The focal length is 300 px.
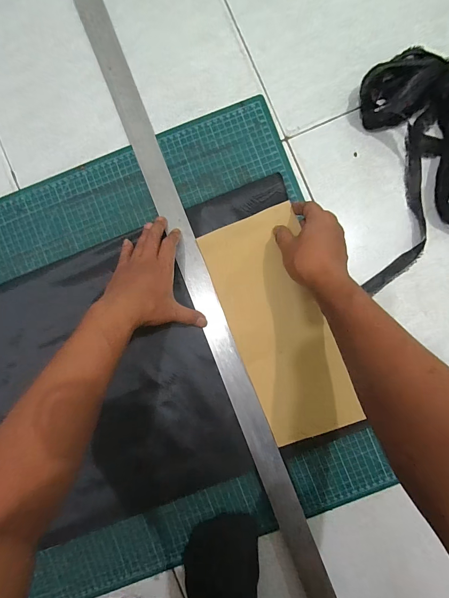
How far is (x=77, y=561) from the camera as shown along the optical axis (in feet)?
1.341

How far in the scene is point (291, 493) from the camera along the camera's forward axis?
41.2 centimetres

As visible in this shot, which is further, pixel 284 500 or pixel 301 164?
pixel 301 164

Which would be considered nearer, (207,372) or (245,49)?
(207,372)

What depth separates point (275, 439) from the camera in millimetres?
417

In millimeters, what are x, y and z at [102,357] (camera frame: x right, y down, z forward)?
(-124, 60, 299)

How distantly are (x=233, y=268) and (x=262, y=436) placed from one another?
243 millimetres

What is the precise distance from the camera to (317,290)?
1.062 ft

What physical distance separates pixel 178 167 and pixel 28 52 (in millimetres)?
301

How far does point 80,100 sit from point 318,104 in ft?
1.184

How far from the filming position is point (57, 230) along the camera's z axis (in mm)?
455

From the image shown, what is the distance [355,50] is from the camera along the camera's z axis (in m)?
0.478

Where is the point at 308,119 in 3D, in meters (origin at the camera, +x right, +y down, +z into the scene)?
(0.124, -0.265, 0.472)

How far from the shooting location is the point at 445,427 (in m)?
0.214

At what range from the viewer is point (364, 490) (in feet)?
1.385

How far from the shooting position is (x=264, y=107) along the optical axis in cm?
47.1

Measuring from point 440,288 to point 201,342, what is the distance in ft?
1.158

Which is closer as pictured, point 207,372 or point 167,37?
point 207,372

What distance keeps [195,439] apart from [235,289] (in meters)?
0.220

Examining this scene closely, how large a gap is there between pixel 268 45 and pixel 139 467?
2.119ft

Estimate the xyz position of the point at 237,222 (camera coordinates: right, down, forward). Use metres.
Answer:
(0.018, -0.108, 0.441)
